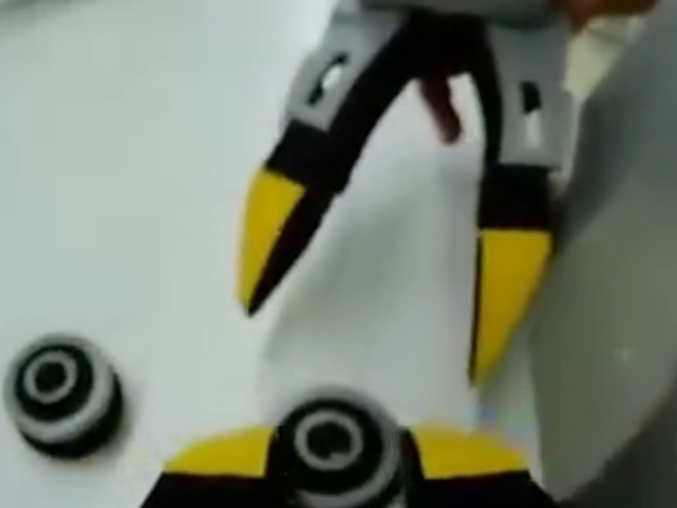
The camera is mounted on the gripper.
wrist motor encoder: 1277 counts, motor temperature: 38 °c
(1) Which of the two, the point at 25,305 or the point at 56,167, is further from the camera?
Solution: point at 56,167
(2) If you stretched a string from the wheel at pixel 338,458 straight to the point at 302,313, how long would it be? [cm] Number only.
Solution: 7.1
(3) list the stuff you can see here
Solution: two round black and silver ringed pieces, two grippers with yellow on their fingers, a white surface and a grey surface on the right.
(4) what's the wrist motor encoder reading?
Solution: 1277 counts
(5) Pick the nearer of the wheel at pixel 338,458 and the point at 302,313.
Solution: wheel at pixel 338,458
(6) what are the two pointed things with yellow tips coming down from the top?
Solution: robot gripper fingers
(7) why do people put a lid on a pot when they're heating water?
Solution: it keeps the heat in so the water boils faster.
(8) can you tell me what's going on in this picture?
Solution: a gripper with yellow and black fingers holds a round black and silver piece over a white surface, with a similar piece off to the left and another yellow-tipped gripper reaching in from the top.
